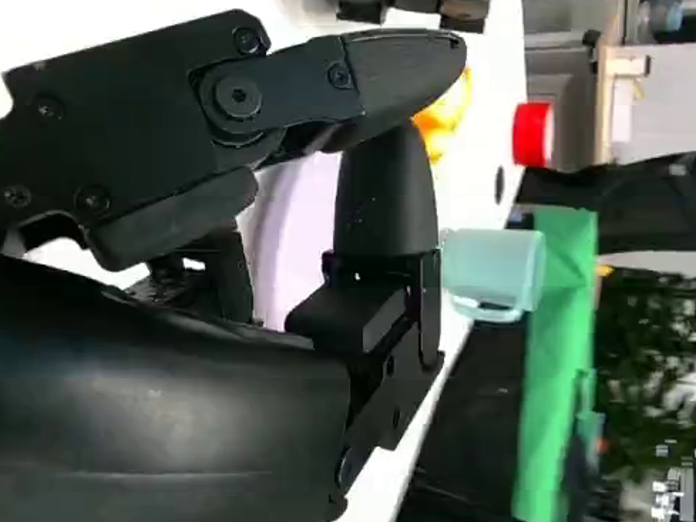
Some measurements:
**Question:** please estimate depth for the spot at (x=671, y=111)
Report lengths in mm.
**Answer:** roughly 2038mm

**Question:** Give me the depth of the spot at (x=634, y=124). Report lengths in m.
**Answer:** roughly 2.117m

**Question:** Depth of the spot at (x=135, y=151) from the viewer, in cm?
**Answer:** roughly 6.8cm

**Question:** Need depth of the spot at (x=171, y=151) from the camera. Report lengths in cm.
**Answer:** roughly 7.0cm

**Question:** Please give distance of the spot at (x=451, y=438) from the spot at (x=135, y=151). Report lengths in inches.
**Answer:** roughly 35.8in

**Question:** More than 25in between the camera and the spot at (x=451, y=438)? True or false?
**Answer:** true

